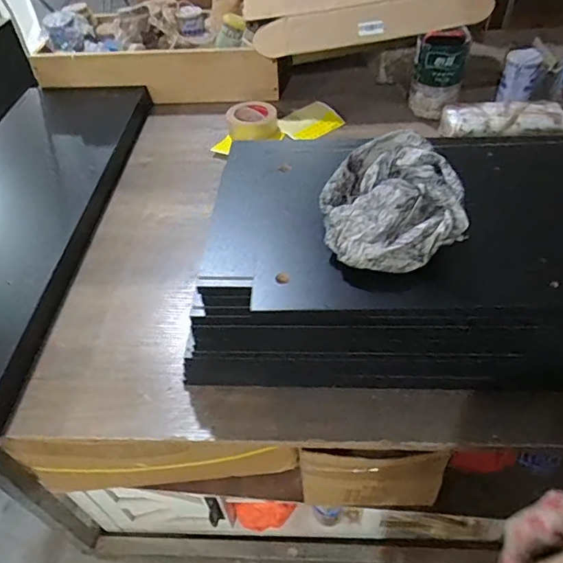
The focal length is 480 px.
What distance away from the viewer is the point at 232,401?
60.6 centimetres

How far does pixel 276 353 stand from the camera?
56.0cm

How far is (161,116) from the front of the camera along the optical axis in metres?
1.16

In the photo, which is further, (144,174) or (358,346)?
(144,174)

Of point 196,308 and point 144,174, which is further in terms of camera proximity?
point 144,174

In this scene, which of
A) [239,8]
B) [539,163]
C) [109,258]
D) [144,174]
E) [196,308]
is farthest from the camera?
[239,8]

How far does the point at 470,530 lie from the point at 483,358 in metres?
0.93

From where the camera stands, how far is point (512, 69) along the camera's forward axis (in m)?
1.04

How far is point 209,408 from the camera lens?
602mm

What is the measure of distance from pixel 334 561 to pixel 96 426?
36.45 inches

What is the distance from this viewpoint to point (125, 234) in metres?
0.86

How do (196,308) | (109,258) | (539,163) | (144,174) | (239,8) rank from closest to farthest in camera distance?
1. (196,308)
2. (539,163)
3. (109,258)
4. (144,174)
5. (239,8)

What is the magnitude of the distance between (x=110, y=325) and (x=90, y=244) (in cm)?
19.5

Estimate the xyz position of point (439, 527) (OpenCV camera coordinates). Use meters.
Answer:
(0.410, 0.637, 1.240)

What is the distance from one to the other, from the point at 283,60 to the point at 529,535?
3.446ft

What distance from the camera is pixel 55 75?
116.2 centimetres

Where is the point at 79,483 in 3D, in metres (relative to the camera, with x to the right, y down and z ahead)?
(-0.410, 0.408, 0.970)

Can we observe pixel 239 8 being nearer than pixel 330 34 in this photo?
No

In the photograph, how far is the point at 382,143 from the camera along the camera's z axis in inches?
22.50

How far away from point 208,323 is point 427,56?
81.0 cm

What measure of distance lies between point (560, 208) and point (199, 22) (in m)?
1.05

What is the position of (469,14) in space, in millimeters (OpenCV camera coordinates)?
(454, -642, 1155)

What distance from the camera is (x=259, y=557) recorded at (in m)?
1.26
